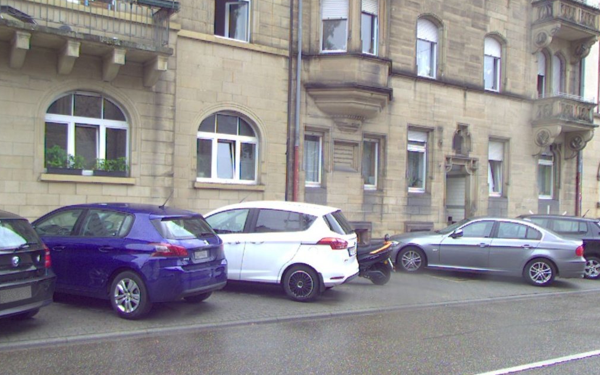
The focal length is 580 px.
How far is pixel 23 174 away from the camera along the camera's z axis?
1211 centimetres

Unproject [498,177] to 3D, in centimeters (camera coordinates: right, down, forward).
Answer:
(754, -37, 2304)

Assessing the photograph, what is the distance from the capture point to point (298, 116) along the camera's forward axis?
55.9ft

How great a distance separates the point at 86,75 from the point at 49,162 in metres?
2.10

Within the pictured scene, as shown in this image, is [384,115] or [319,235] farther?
[384,115]

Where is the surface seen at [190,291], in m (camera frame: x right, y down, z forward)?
(-1.69, 1.54, 8.78)

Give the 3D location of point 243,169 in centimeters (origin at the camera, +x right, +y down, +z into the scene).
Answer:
(-165, -49, 1665)

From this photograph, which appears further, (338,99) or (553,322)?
(338,99)

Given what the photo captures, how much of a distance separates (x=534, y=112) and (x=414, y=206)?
7.20 metres

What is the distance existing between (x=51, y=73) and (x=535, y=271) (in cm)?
1153

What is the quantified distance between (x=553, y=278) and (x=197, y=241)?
9.45m

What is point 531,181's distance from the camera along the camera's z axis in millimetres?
23953

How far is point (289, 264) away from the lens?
31.4 ft

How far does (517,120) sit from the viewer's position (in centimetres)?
2334

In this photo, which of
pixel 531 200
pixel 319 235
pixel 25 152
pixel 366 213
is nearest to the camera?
pixel 319 235

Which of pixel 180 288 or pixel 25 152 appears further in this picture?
pixel 25 152

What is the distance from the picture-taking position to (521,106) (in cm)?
2348

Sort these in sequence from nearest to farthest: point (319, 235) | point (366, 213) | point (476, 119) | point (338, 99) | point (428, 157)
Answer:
point (319, 235) < point (338, 99) < point (366, 213) < point (428, 157) < point (476, 119)

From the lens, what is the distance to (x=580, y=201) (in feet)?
85.1

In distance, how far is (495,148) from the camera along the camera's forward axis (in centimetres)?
2290

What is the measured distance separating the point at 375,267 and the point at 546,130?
562 inches

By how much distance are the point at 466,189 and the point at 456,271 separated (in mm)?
8186

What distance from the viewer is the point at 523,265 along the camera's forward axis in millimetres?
13387
